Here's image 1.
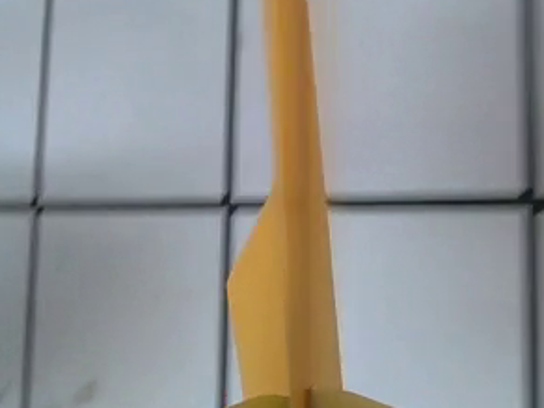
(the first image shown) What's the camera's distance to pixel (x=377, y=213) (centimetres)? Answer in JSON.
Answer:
{"value_cm": 21.5}
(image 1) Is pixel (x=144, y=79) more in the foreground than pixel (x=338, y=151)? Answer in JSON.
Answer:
{"value": false}
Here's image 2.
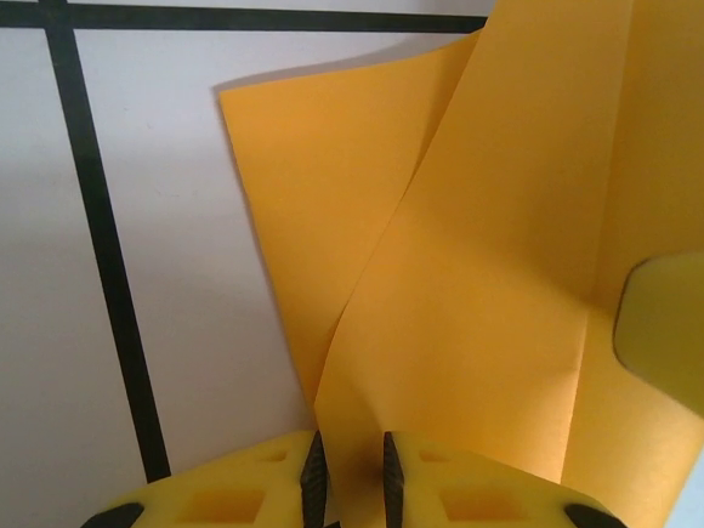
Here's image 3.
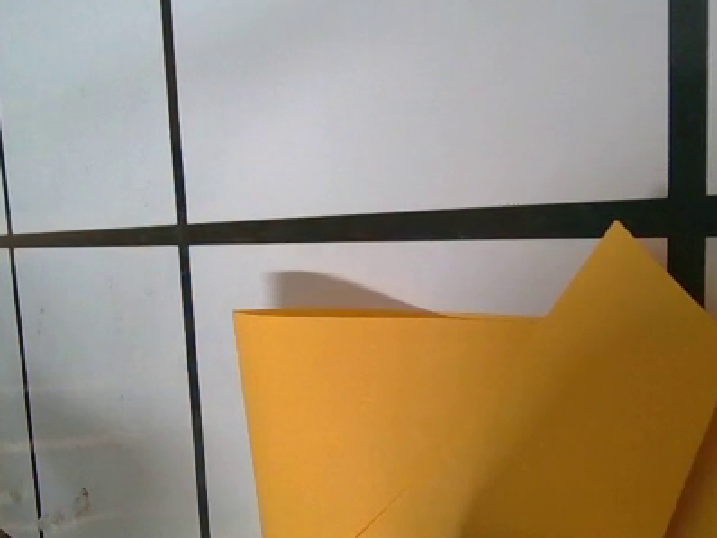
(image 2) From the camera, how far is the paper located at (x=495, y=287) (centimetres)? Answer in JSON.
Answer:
{"value_cm": 10.3}
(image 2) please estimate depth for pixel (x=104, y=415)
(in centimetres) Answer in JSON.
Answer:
{"value_cm": 7.8}
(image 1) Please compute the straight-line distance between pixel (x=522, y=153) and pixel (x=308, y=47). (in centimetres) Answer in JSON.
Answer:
{"value_cm": 7.8}
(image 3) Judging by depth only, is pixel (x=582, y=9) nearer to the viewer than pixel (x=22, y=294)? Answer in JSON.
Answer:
{"value": true}
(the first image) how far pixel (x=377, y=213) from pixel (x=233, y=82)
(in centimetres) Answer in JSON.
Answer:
{"value_cm": 7.0}
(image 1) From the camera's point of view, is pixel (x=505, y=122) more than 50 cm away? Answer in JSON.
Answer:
{"value": false}
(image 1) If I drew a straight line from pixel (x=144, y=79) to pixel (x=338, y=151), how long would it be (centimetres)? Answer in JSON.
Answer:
{"value_cm": 8.9}
